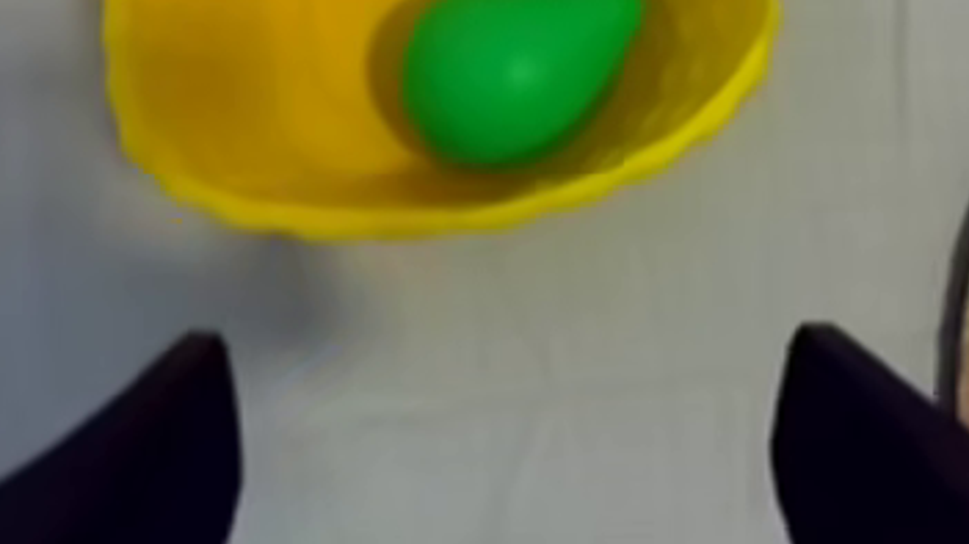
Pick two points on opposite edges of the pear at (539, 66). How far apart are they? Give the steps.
Actual size ≈ 7.4 cm
Edge pixels: (401, 81), (626, 57)
Size in the image = √((626 - 401)² + (81 - 57)²) = 226 px
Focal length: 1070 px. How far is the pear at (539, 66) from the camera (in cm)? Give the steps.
Depth = focal length × actual size / size in the image = 1070 × 7.4 / 226 = 35.0 cm
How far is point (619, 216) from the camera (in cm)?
40.0
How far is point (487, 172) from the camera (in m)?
0.349
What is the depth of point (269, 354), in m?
0.393
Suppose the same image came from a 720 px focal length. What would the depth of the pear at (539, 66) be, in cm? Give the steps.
Depth = focal length × actual size / size in the image = 720 × 7.4 / 226 = 23.6 cm
